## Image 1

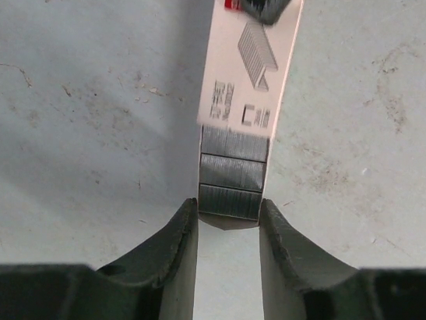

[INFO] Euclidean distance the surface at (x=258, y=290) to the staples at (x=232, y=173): 0.067 m
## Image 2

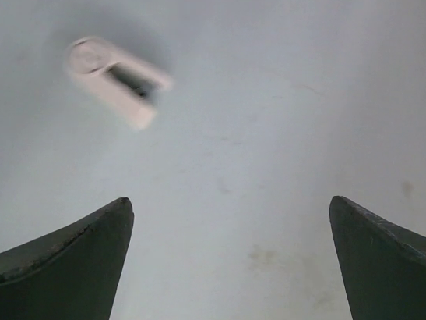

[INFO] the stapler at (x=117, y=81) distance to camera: 0.233 m
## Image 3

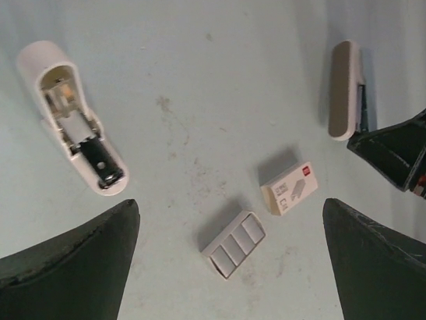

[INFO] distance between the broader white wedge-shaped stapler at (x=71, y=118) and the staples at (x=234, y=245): 0.158 m
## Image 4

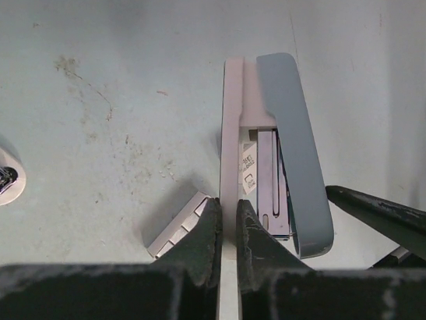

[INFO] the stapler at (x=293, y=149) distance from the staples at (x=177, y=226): 0.110 m
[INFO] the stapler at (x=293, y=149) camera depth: 0.151 m
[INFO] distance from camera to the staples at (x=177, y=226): 0.229 m
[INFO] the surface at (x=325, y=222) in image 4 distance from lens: 0.139 m
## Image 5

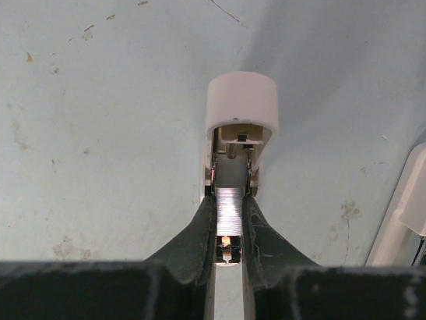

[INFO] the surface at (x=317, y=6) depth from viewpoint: 0.153 m
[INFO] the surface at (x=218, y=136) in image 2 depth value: 0.264 m
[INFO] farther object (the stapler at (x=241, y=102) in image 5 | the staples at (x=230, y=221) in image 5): The staples
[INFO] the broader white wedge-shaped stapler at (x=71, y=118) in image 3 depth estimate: 0.211 m
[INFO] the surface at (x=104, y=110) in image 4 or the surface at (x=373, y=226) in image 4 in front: The surface at (x=373, y=226) in image 4
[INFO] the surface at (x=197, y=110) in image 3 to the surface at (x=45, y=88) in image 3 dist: 0.130 m
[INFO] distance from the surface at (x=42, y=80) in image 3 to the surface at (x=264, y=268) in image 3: 0.242 m
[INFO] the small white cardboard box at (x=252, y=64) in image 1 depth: 0.120 m
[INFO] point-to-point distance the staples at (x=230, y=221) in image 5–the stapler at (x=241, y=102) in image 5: 0.060 m
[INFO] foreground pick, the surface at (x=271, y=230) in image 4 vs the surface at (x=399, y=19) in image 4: The surface at (x=271, y=230) in image 4
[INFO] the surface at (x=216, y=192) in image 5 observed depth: 0.148 m
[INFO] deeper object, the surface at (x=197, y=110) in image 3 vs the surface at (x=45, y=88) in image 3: The surface at (x=197, y=110) in image 3
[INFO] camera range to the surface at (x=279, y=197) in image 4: 0.150 m
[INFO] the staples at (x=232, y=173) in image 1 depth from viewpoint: 0.134 m
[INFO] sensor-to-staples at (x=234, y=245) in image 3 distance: 0.279 m
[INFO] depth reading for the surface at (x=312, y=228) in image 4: 0.139 m
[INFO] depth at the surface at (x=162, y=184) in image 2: 0.256 m
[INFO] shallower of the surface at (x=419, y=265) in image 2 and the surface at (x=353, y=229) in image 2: The surface at (x=419, y=265) in image 2
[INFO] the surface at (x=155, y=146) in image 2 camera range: 0.256 m
